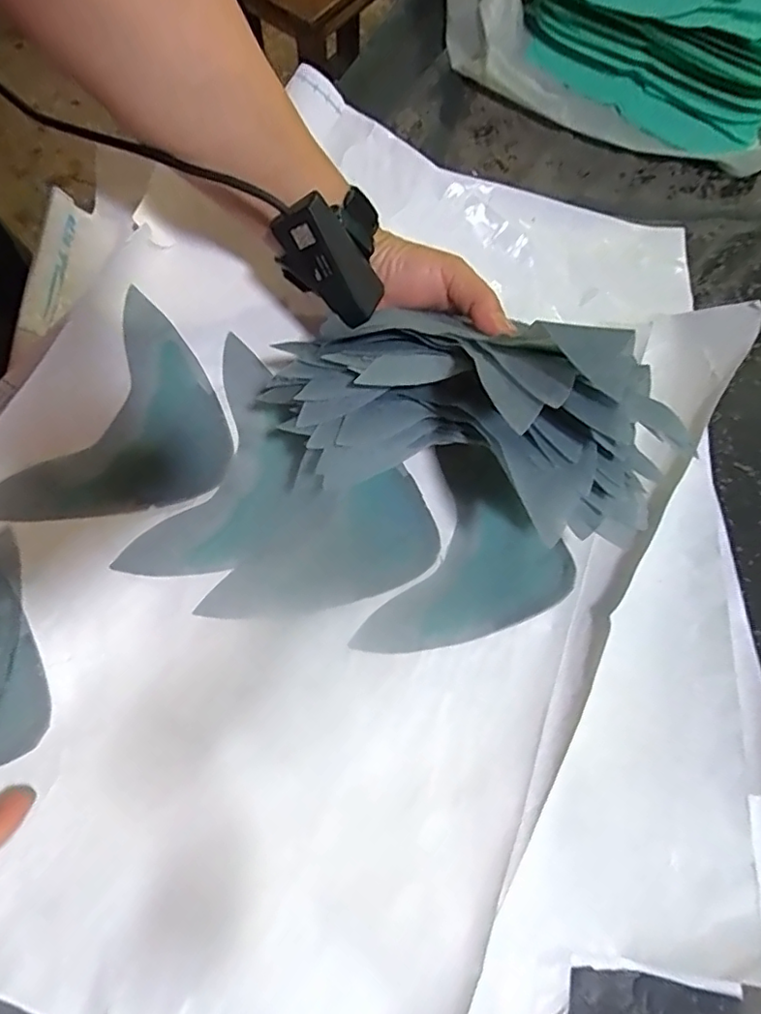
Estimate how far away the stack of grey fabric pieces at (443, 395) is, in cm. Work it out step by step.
Opposite edges: (259, 398), (689, 442)
True size ≈ 22.7 cm
Size in pixels = √((689 - 259)² + (442 - 398)²) = 432 px
Focal length ≈ 570 px
Depth = focal length · true size / size in pixels = 570 · 22.7 / 432 = 30.0 cm
